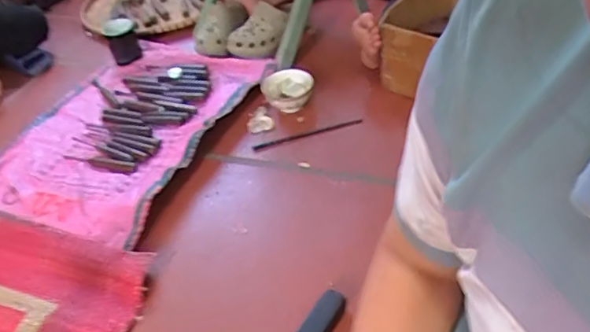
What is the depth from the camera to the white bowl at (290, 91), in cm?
109.7
